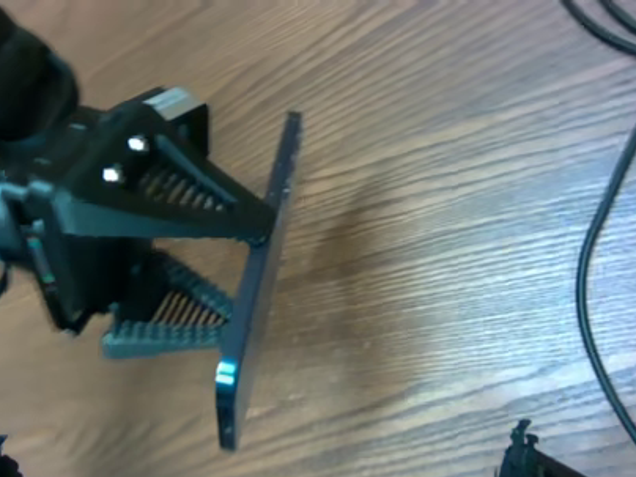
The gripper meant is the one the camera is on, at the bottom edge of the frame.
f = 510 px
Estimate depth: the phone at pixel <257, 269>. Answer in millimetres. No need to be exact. 201
